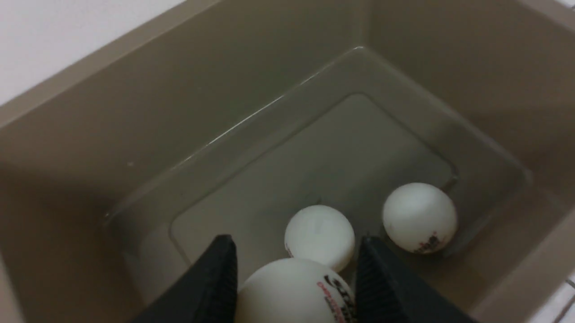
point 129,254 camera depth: 11 inches.
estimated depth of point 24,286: 7 inches.
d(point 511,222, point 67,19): 18 inches.
